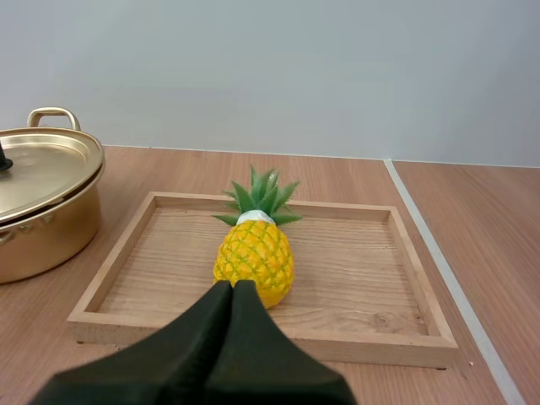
The estimated depth of point 59,343 from the camera is 23.0 centimeters.
The distance from point 127,153 to point 459,354 is 45.4 centimeters.
distance from point 59,343 to point 239,258 is roughly 14.4 centimeters
The distance between the lens and point 239,258 is 22.0 centimeters.
Measured from the camera, point 375,126 is 45.0 centimeters away.
From the camera's viewpoint, the closer of point 62,134 and point 127,153 is point 62,134.
Of the pair point 459,354 and point 67,259, the one farther out is point 67,259.
